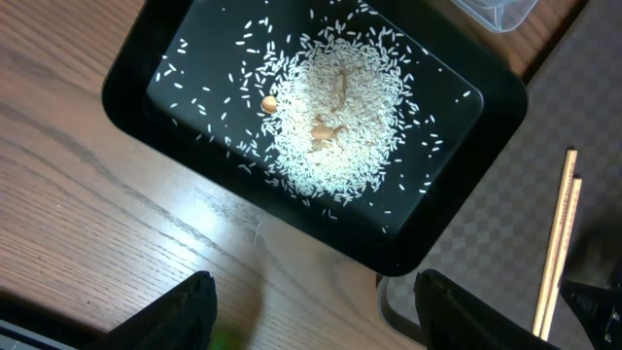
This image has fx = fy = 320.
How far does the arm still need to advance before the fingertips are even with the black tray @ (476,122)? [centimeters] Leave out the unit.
20.1
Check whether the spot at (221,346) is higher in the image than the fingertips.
no
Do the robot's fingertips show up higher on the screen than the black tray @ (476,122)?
no
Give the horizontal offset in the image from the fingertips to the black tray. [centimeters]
14.6 right
